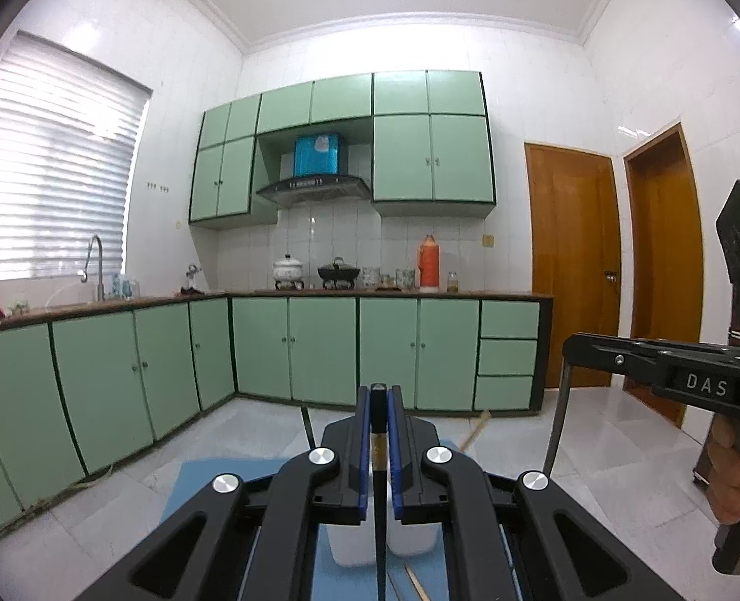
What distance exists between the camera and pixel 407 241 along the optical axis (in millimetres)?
2330

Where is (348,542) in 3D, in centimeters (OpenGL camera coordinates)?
(-2.7, -28.4, -28.4)

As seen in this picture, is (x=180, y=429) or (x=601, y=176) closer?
(x=180, y=429)

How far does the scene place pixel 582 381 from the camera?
6.981ft

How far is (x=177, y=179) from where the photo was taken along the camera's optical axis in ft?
6.609

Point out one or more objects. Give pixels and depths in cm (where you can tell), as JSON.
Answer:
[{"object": "pale wooden chopstick", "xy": [426, 599]}, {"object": "black chopstick", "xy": [379, 518]}, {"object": "wooden handle", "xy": [476, 429]}, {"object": "blue desk", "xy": [201, 482]}, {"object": "white utensil holder", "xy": [411, 538], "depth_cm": 30.5}]

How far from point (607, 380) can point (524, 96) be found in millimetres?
2589

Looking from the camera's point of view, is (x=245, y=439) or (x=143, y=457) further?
(x=245, y=439)

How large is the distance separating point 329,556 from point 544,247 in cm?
243.1

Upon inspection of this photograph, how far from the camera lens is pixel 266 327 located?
201.7 centimetres

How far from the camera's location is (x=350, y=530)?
0.282m

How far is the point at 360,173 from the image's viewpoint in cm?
236.2

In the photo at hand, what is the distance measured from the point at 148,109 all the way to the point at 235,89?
4.155 ft

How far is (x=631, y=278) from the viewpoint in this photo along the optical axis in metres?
1.926

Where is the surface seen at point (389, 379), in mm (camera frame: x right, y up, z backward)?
(118, -484, -1877)

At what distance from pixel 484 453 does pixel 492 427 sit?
30.5 centimetres

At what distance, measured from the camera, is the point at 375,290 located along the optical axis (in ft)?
6.258

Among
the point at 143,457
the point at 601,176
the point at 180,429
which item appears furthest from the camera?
the point at 601,176
